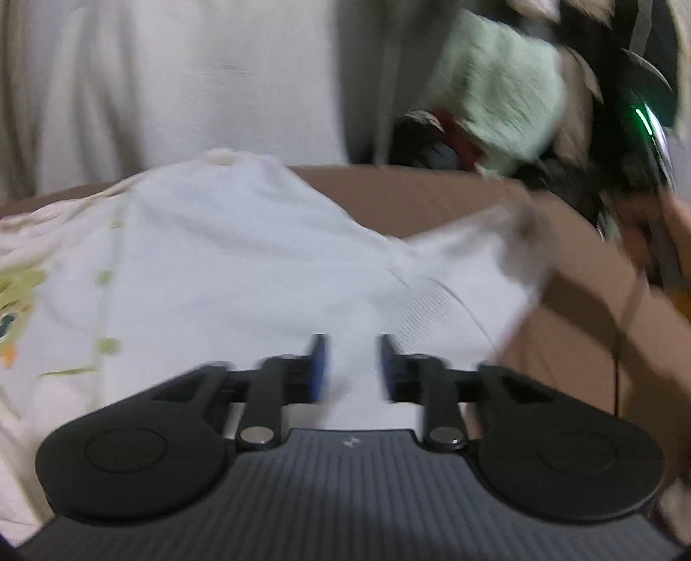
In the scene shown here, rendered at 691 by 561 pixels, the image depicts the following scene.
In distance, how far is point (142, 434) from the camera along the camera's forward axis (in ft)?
0.17

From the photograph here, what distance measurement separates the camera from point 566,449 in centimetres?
4.8

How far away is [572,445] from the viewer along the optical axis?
0.05 metres

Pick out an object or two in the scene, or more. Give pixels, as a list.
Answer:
- white garment [242, 268]
